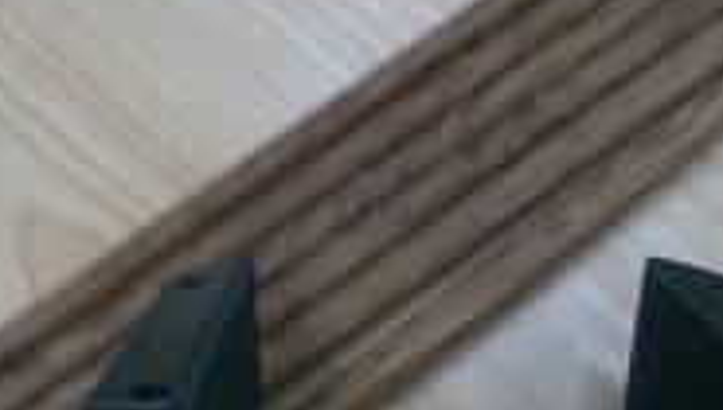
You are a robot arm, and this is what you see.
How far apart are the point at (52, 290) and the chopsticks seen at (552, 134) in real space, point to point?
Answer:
Approximately 7.6 cm.
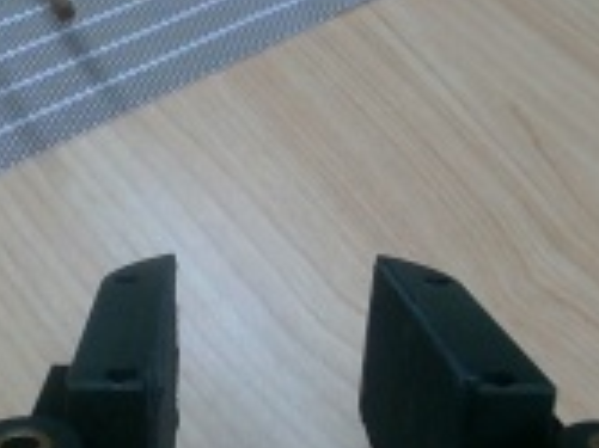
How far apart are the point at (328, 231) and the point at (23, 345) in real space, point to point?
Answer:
Approximately 8.9 cm.
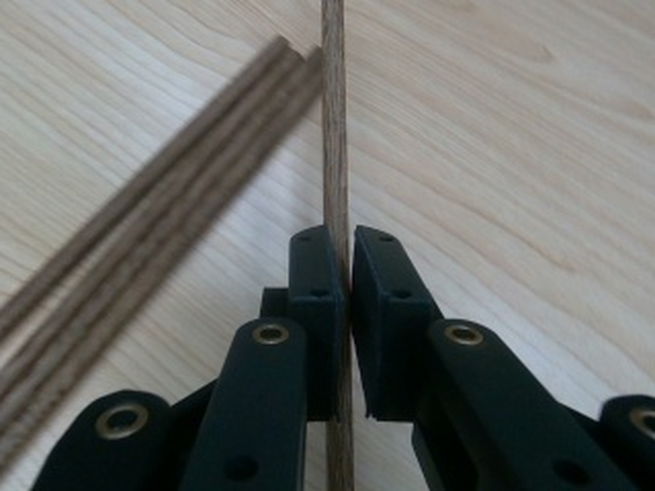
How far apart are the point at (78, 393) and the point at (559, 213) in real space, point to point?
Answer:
Approximately 17.1 cm.
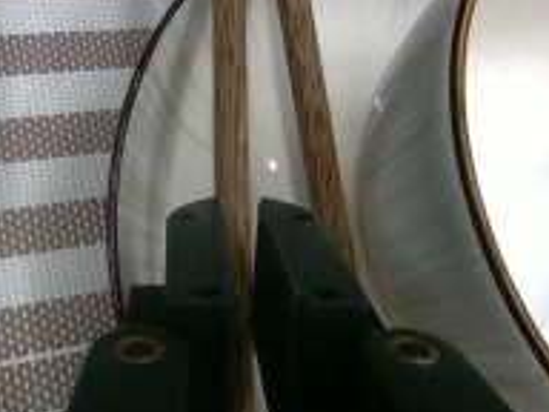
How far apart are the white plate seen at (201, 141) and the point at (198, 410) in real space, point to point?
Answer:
Approximately 8.2 cm.
